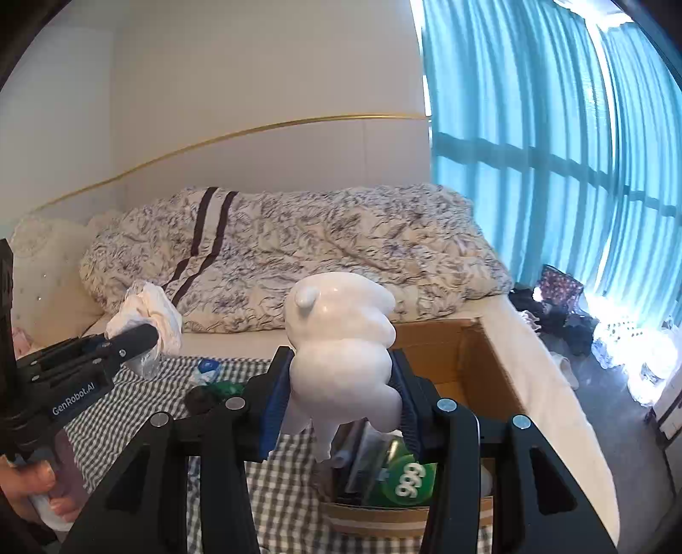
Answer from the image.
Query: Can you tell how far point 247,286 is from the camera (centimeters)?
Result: Point 247,286 sits about 73cm away.
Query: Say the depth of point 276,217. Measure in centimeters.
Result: Maybe 95cm.
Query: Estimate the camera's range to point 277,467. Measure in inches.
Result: The camera is 13in from point 277,467.
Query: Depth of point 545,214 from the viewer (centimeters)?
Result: Somewhere near 127cm.
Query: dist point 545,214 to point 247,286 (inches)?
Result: Around 68in.
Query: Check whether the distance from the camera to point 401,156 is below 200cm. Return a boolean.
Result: true
